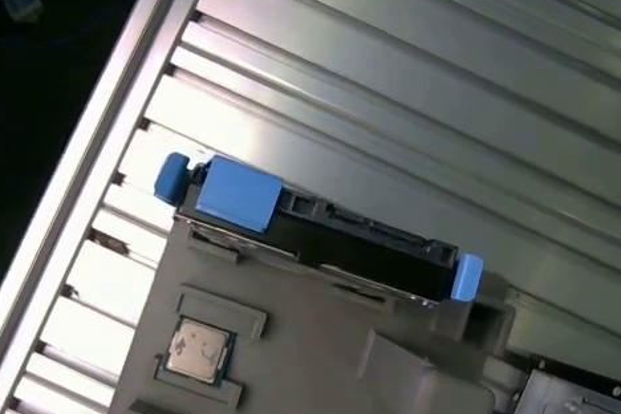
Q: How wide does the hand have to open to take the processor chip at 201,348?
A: 1.3 inches
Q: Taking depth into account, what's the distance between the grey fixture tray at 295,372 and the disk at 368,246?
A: 6.6 inches
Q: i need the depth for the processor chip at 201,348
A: 12.7 inches
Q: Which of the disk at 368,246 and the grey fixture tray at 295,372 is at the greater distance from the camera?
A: the grey fixture tray
